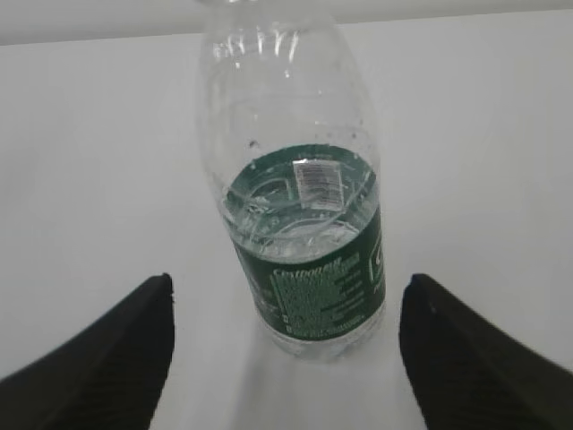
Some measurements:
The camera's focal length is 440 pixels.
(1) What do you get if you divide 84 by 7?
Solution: 84 divided by 7 is 12.
(2) Estimate the real-world distance between the point at 9,353 and the bottle @ 304,241. Round it.
Solution: 0.19 meters
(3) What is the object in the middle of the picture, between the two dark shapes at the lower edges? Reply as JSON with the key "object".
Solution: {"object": "bottle"}
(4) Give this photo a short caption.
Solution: Clear bottle between gripper fingers
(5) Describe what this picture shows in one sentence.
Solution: A clear plastic bottle with a green label stands on a pale surface, with two dark gripper fingers reaching in from the bottom corners.
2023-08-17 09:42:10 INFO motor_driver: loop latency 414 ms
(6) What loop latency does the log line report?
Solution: The log line reports a loop latency of 414 ms.
